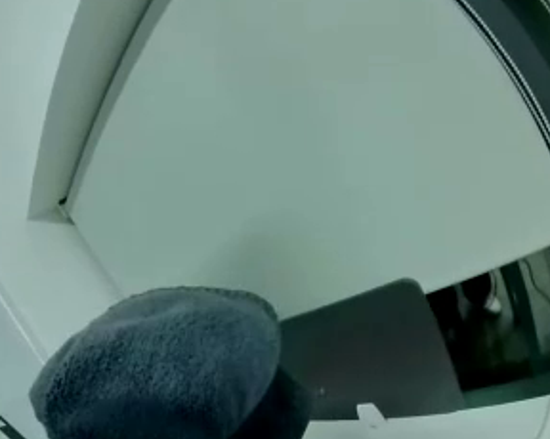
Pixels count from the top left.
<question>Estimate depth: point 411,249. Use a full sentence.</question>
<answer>The distance between the lens and point 411,249 is 51.1 cm.</answer>
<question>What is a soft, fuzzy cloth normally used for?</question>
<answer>Wiping or drying things</answer>
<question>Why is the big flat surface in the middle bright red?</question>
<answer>It isn't red; the big flat surface is a pale greenish white.</answer>
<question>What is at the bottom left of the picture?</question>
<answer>A dark, fuzzy cloth</answer>
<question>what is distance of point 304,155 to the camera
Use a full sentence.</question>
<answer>Point 304,155 is at a depth of 54.8 cm.</answer>
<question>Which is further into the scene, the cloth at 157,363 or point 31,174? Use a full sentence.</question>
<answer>For the cloth at 157,363 versus point 31,174, the deeper object is point 31,174.</answer>
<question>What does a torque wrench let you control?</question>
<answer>How tightly a bolt is turned</answer>
